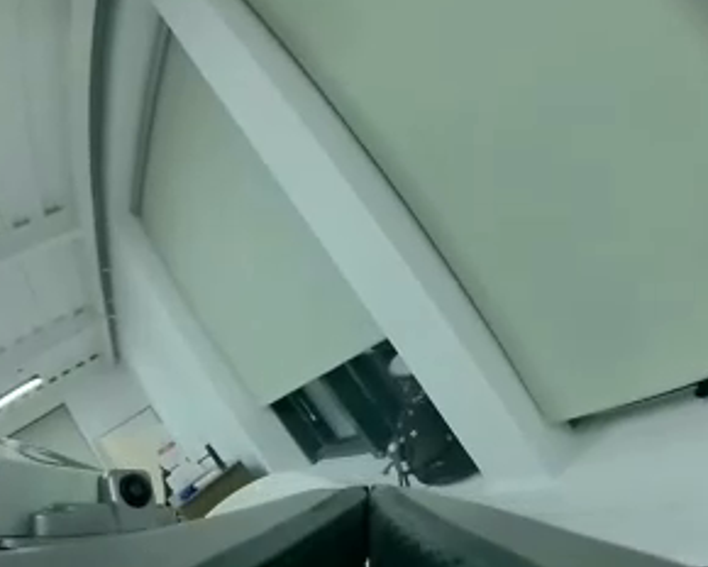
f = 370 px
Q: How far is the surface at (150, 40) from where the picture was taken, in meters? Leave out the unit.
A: 1.314
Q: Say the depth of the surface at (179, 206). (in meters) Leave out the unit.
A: 1.827
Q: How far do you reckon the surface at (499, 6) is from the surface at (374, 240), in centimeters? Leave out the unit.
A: 53.7
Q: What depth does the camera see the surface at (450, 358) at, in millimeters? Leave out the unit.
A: 807
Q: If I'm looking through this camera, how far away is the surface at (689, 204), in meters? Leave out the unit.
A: 0.483
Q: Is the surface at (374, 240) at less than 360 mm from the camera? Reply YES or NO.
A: NO
